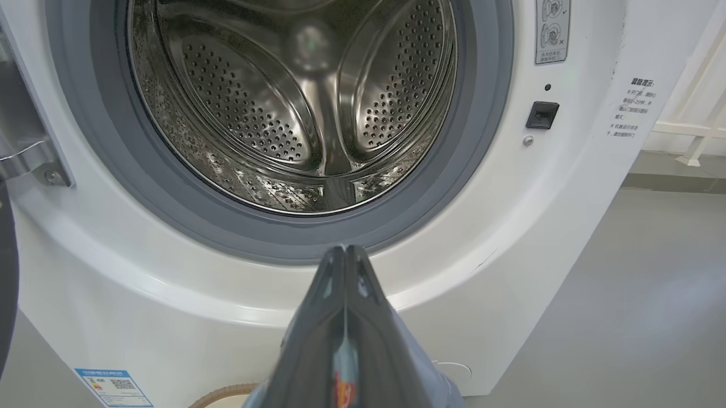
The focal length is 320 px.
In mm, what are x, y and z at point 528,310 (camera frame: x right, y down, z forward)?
(203, 132, 397)

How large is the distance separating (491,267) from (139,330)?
39.0 centimetres

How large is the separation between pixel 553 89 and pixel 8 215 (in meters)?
0.43

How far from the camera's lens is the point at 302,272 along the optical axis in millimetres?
346

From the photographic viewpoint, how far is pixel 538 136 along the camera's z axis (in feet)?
0.93

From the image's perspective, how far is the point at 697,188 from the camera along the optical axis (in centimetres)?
126.5

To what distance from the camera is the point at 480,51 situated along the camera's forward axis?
0.770 ft

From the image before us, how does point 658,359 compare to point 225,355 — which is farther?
point 658,359

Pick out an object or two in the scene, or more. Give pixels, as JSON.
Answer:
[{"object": "steel drum", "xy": [303, 104]}]

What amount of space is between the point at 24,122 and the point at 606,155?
0.47 metres

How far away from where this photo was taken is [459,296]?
1.197 feet

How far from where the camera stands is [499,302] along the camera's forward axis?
1.250ft

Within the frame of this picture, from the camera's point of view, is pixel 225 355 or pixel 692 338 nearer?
pixel 225 355

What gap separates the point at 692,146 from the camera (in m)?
1.35

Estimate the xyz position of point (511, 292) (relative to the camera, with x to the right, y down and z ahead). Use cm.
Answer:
(16.9, 10.2, 37.1)

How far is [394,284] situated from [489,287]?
0.11 metres

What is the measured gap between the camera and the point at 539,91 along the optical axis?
261 millimetres

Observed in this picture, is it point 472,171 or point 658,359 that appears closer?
point 472,171
